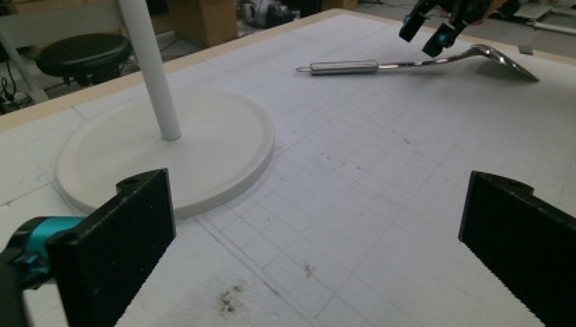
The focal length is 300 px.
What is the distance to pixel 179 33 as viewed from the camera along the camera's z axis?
7.803ft

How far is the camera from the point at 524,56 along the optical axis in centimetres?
52.3

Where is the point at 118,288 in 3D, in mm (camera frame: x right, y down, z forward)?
(-36, 27, 64)

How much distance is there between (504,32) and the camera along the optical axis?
253.6cm

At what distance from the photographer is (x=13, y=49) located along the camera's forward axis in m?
1.449

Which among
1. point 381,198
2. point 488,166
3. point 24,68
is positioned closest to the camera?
point 381,198

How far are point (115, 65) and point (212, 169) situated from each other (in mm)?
1043

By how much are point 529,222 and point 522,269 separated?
0.47 inches

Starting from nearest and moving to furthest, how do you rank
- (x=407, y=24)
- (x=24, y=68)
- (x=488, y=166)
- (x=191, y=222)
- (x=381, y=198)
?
1. (x=191, y=222)
2. (x=381, y=198)
3. (x=488, y=166)
4. (x=407, y=24)
5. (x=24, y=68)

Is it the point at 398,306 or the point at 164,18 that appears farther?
the point at 164,18

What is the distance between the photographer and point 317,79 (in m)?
0.436

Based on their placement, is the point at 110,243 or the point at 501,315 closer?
the point at 110,243

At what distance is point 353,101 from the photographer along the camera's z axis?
388mm

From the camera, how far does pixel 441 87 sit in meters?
0.422

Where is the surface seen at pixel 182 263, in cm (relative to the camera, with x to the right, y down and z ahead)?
(-7.5, 7.1, 21.1)

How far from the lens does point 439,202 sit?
10.12 inches

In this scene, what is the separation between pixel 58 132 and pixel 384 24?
0.624m

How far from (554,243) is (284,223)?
0.188 m

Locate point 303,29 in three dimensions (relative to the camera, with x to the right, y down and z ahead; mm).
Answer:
(32, -273, 614)

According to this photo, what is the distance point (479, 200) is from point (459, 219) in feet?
0.599

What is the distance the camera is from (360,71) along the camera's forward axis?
1.479 ft

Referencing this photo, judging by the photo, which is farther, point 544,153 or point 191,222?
point 544,153

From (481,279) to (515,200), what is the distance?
168 millimetres
